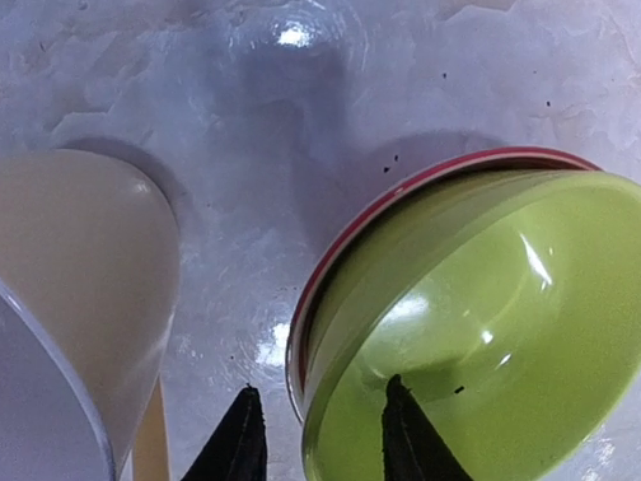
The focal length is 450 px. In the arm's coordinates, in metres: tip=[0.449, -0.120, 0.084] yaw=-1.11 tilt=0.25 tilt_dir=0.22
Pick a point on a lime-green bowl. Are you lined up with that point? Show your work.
Lime-green bowl: at (504, 289)
Going straight down, the gripper lands at: (323, 403)
Offset right in the picture ~ 0.063 m
Offset up in the picture ~ 0.002 m
Picture right, in the arm's axes = (cos(yaw), sin(yaw)) = (cos(-1.11), sin(-1.11)) = (0.445, -0.896)
Picture up, in the arm's axes = (-sin(yaw), cos(yaw)) = (0.896, 0.445)
Move = offset right * picture right + offset up * picture up = 0.063 * (0.445, -0.896) + 0.002 * (0.896, 0.445) = (0.030, -0.056) m
Goal = tip + move = (0.449, -0.120) + (0.030, -0.056) = (0.479, -0.176) m
Distance to move = sqrt(0.030**2 + (-0.056)**2) = 0.064 m
Lined up (within 0.02 m)? 0.064 >= 0.02, so no
